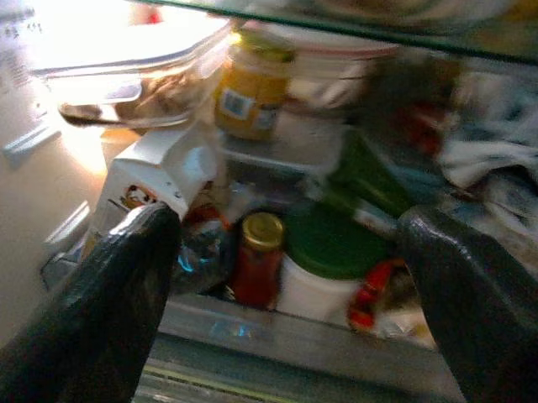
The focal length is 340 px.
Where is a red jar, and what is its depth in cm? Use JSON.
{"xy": [259, 260], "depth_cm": 30.2}
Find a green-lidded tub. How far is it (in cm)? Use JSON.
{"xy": [324, 269], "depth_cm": 29.6}
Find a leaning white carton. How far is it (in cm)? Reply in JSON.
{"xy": [155, 189], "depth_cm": 26.2}
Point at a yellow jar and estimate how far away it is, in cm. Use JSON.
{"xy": [252, 84], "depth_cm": 29.8}
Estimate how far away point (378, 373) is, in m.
0.352
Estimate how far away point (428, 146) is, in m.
0.331
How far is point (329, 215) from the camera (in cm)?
31.7
